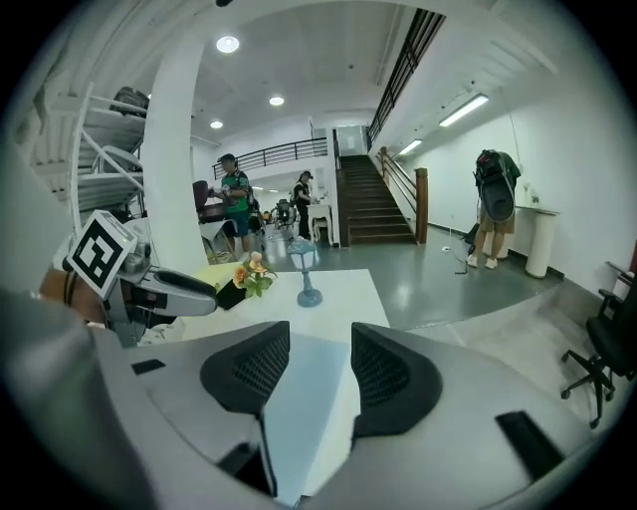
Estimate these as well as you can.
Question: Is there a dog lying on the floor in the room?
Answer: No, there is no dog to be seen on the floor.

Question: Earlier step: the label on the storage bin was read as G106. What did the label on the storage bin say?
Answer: The storage bin's label said G106.

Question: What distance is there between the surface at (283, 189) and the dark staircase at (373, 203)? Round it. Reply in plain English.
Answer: The vector from the surface at (283, 189) to the dark staircase at (373, 203) has a length of 16 ft.

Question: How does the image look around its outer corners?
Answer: The corners are black because the wide, fisheye-style view doesn't fill the whole frame.

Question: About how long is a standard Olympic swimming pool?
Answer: 50 metres

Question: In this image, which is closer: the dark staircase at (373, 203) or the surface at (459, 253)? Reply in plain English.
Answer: The dark staircase at (373, 203) and the surface at (459, 253) differ in depth, and the closer of them is the surface at (459, 253).

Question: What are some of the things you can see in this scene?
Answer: There is a white table with flowers and a small blue lamp-shaped ornament, a staircase, a few people, a metal shelf and an office chair.

